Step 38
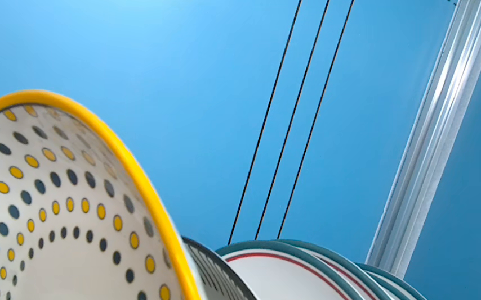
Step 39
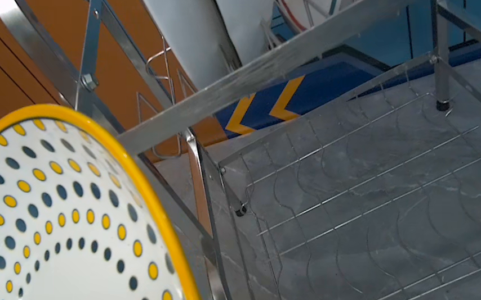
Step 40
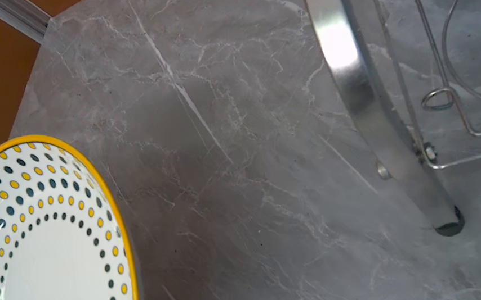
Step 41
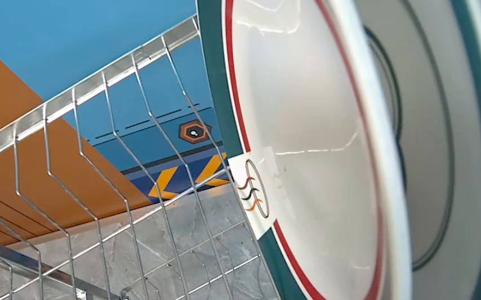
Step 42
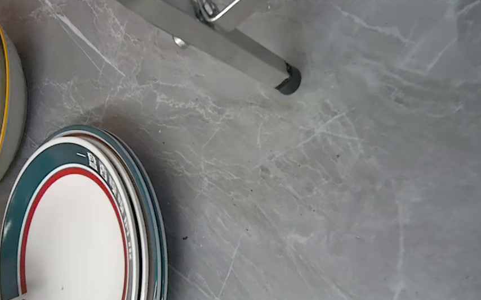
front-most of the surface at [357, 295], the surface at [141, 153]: the surface at [357, 295]
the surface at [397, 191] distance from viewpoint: 190 millimeters
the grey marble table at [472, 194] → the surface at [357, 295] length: 72 millimeters
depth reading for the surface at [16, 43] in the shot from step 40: 730 millimeters
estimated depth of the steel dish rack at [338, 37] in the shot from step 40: 122 millimeters
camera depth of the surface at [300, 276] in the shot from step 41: 179 millimeters
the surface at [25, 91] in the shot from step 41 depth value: 430 millimeters
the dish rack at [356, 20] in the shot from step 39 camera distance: 152 millimeters
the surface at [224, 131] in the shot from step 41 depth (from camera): 234 millimeters
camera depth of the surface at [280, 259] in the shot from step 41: 200 millimeters
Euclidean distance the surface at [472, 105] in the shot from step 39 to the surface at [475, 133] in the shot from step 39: 48 millimeters
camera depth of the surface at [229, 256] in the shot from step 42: 241 millimeters
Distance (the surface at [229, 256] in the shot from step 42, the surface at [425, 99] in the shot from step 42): 142 millimeters
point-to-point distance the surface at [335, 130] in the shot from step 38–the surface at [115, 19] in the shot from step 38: 296 millimeters
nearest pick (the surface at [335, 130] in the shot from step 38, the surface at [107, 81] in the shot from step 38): the surface at [107, 81] in the shot from step 38
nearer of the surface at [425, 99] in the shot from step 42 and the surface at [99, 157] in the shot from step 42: the surface at [425, 99] in the shot from step 42
